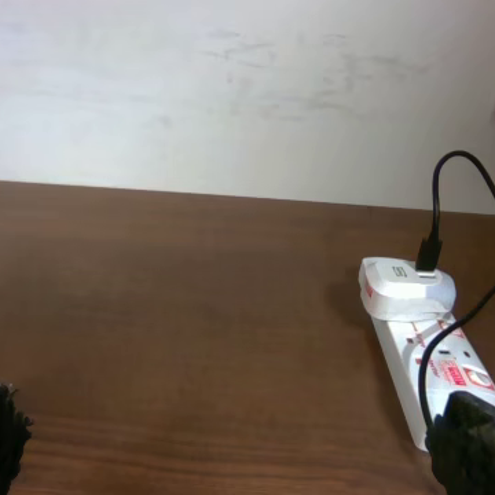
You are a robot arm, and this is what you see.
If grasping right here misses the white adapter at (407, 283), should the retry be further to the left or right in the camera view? right
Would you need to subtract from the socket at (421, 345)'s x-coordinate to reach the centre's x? yes
